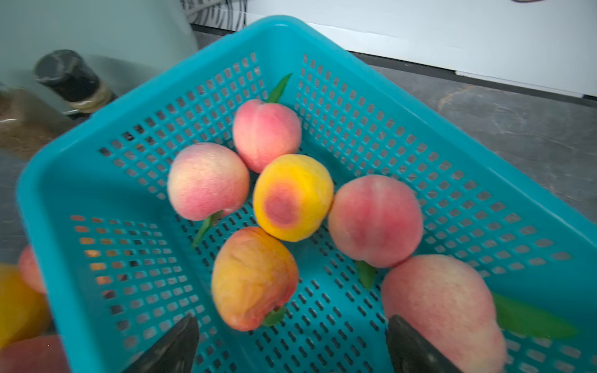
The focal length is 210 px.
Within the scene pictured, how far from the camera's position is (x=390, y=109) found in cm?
17.3

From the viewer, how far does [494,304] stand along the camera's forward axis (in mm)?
142

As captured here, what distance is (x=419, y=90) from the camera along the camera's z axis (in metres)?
0.310

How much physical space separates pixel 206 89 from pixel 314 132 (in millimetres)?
126

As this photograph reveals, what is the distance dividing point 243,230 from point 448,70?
42.0 centimetres

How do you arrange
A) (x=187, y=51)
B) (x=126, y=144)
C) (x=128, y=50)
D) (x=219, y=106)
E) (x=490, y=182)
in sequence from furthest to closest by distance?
1. (x=187, y=51)
2. (x=128, y=50)
3. (x=219, y=106)
4. (x=126, y=144)
5. (x=490, y=182)

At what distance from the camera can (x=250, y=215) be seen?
0.789 feet

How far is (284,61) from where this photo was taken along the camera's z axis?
229 millimetres

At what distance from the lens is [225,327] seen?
196mm

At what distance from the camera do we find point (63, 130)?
0.778 feet

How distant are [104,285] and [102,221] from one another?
2.40 inches

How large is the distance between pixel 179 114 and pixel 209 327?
184mm

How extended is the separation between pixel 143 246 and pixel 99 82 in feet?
0.552

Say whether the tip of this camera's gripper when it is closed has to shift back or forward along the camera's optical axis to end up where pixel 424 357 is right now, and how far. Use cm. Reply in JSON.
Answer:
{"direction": "back", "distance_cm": 2.8}

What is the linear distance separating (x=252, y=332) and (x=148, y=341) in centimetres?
9.5

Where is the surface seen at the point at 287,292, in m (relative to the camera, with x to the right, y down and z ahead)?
(-0.004, 0.081, 0.170)

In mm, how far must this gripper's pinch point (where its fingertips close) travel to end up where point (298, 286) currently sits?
123

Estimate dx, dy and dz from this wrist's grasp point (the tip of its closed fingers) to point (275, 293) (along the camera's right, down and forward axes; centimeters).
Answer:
(-1.3, 2.5, 6.2)

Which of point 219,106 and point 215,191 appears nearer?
point 215,191

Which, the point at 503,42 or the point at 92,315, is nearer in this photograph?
the point at 92,315

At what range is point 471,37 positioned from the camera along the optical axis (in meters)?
0.318

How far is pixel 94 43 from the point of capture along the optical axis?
0.764ft

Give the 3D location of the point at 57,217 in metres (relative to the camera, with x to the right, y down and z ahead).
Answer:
(-0.161, 0.020, 0.142)

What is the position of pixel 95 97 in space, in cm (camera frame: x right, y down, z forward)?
(-20.3, -8.5, 21.4)

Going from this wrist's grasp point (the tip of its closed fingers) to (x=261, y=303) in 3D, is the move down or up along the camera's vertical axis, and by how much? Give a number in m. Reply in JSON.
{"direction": "down", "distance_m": 0.029}

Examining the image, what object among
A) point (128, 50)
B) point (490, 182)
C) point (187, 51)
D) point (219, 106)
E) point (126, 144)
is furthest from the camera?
point (187, 51)

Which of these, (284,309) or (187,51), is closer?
(284,309)
